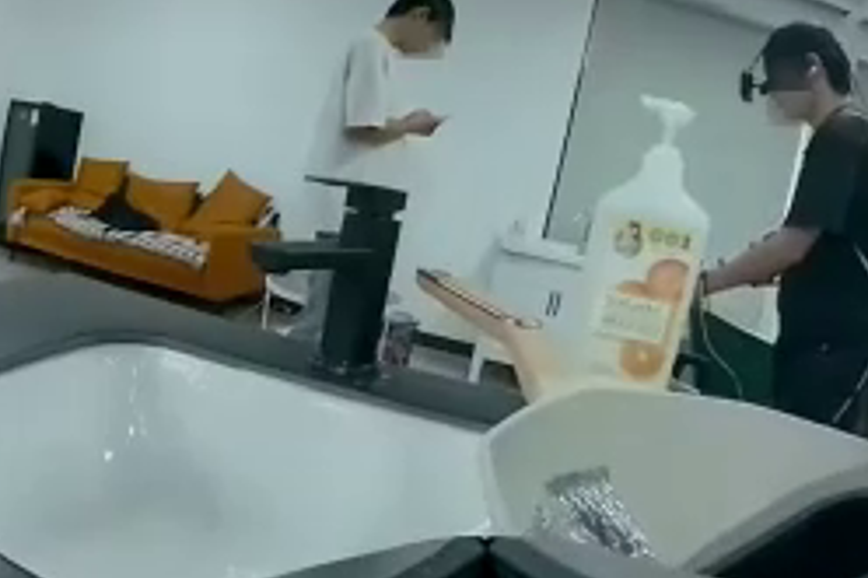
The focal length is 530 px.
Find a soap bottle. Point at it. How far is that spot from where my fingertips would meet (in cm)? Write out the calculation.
Where the fingertips would meet: pixel (526, 520), depth ≈ 11.0 cm
Soap bottle: pixel (649, 229), depth ≈ 42.5 cm
Ahead = object depth - fingertip depth = 42.5 - 11.0 = 31.5 cm
Right of the fingertips ≈ 12.3 cm
Down from the fingertips ≈ -9.3 cm
Distance = sqrt(ahead^2 + right^2 + down^2) = sqrt(31.5^2 + 12.3^2 + (-9.3)^2) = 35.1 cm
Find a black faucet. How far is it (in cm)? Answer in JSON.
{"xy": [358, 260], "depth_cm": 45.3}
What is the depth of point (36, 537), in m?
0.28
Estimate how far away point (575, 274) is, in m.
2.67
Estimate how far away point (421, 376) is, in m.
0.53
